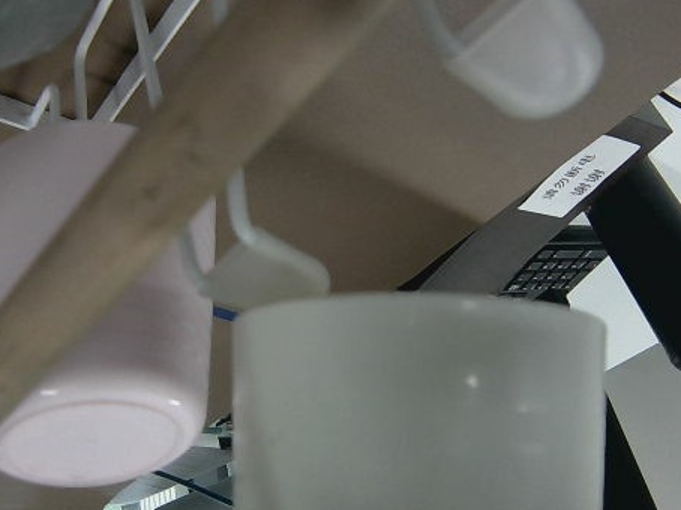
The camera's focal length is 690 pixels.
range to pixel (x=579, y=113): 0.376 m
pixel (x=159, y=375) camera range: 0.168 m
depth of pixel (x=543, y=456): 0.098 m
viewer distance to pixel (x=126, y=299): 0.171 m
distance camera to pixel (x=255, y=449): 0.104 m
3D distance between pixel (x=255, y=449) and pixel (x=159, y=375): 0.071 m
